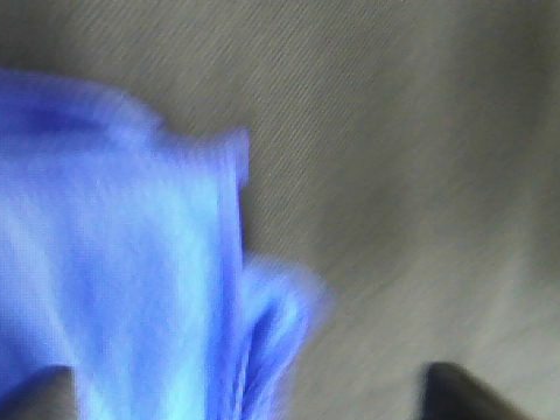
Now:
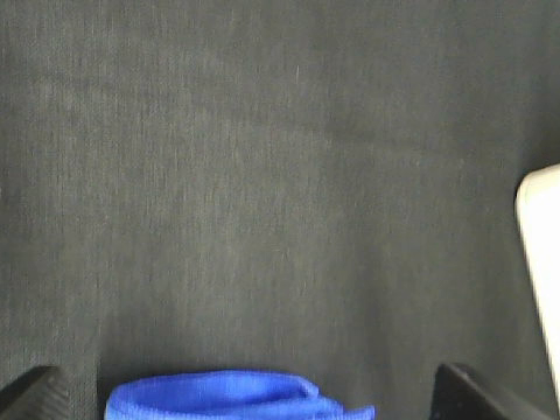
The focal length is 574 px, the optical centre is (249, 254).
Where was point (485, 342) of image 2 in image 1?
[497, 104]
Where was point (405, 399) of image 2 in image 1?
[349, 190]
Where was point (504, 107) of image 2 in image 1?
out of view
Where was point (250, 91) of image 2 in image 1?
out of view
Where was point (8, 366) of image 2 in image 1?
out of view
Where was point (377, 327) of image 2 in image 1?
[300, 52]
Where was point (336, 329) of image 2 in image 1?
[209, 44]
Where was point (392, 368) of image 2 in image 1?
[327, 133]
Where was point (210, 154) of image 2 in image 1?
out of view
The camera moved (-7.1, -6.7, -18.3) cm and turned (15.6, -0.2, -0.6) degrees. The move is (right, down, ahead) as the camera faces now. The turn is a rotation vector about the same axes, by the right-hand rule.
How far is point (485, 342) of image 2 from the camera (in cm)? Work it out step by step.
Same point in image 1: (497, 104)
Lens distortion: small
Without the rotation = (497, 104) rotated by (-15.6, 0.2, 0.6) degrees = (492, 266)
Disparity in y = 266 − 342 = -76 px
Pixels from centre = 266 − 254 = 12 px
Depth = (focal length × move down − pixels from centre × move ahead) / disparity = (574 × (-6.7) − 12 × (-18.3)) / (-76) = (-3845.8 − (-219.6)) / (-76) = -3626.2 / (-76) = 47.7 cm
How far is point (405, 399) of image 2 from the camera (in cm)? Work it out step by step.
Same point in image 1: (349, 190)
Lens distortion: small
Without the rotation = (349, 190) rotated by (-15.6, 0.2, 0.6) degrees = (352, 348)
Disparity in x = 352 − 405 = -53 px
Pixels from centre = 352 − 249 = 103 px
Depth = (focal length × move right − pixels from centre × move ahead) / disparity = (574 × (-7.1) − 103 × (-18.3)) / (-53) = (-4075.4 − (-1884.9)) / (-53) = -2190.5 / (-53) = 41.3 cm
